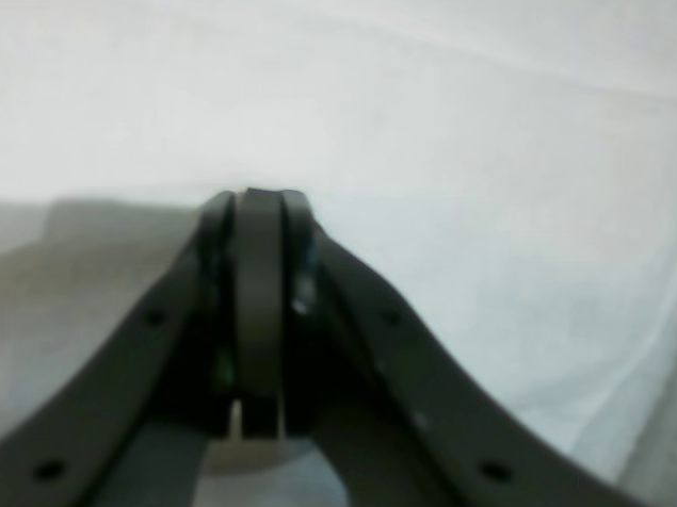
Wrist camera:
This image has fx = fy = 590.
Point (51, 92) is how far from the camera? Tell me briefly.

It's about 5 inches away.

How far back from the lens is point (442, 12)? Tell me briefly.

5 inches.

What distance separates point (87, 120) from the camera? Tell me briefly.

It's roughly 5 inches from the lens.

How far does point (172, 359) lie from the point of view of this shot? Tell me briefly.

That's 3 inches.

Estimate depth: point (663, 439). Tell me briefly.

Around 6 inches.

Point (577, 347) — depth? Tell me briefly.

About 6 inches from the camera.

